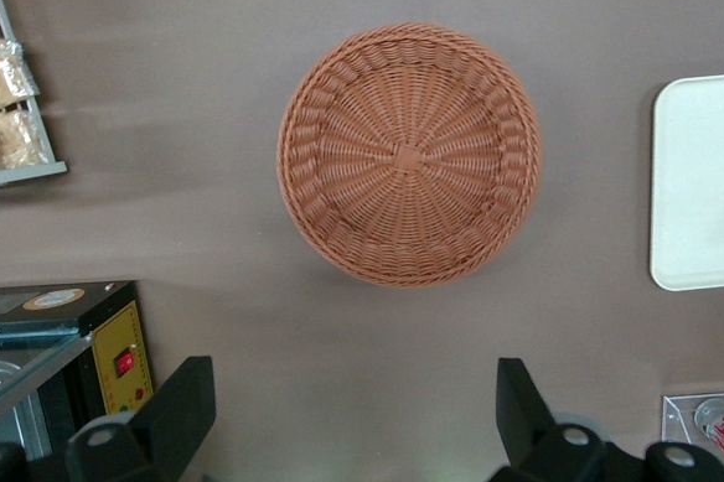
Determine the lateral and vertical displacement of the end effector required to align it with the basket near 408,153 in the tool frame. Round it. 3 cm right / 5 cm up
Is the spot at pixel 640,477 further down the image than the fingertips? yes
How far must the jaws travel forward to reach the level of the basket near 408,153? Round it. around 43 cm
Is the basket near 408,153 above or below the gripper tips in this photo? above
